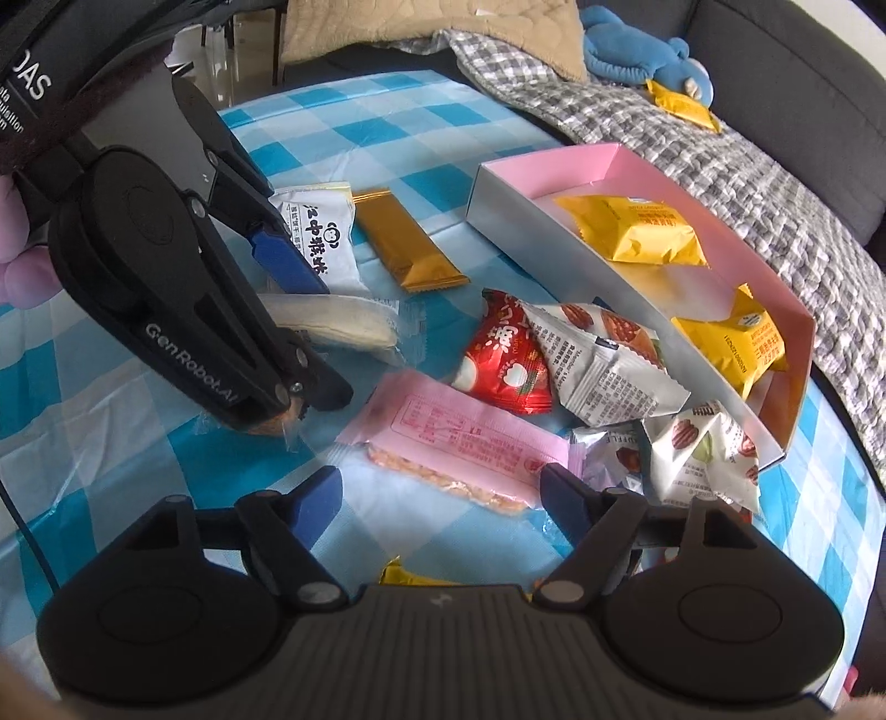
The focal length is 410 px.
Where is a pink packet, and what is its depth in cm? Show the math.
Location: (416, 418)
Edge pixels: (438, 484), (475, 399)
Size in pixels = sqrt((475 - 438)^2 + (484 - 399)^2) = 93 px
Real size: about 3.7 cm
Depth = focal length * real size / size in pixels = 410 * 3.7 / 93 = 16.3 cm
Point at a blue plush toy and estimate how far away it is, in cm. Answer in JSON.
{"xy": [619, 54], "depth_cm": 49.8}
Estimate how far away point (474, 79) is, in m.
0.442
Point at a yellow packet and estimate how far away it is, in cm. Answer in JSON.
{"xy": [626, 229], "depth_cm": 24.2}
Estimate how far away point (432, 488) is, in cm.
16.9
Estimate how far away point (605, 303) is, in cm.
21.4
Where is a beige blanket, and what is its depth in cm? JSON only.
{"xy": [521, 26], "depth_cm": 43.3}
